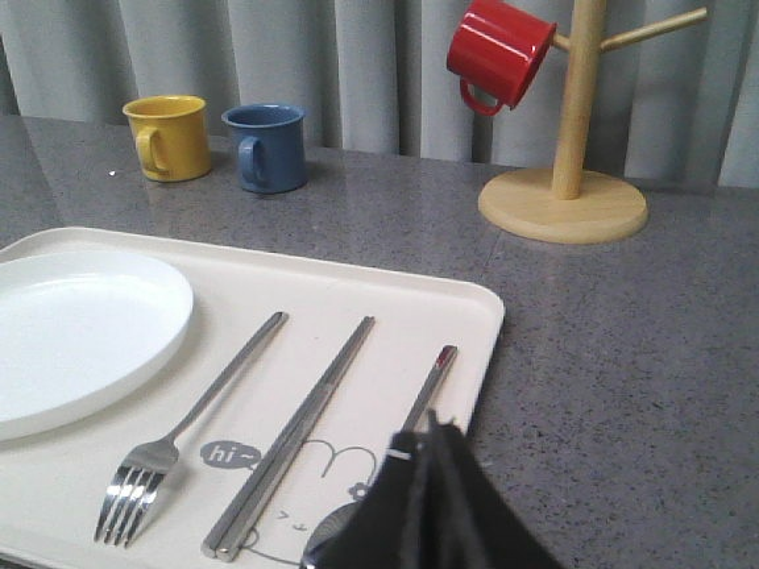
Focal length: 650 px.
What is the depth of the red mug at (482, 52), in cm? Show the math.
Physical size ≈ 7.1 cm
Opposite edges: (452, 39), (534, 75)
Apparent size = √((534 − 452)² + (75 − 39)²) = 90 px
Distance = focal length × physical size / apparent size = 650 × 7.1 / 90 = 51.3 cm
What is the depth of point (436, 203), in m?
0.59
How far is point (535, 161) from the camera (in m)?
0.68
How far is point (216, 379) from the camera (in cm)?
36.2
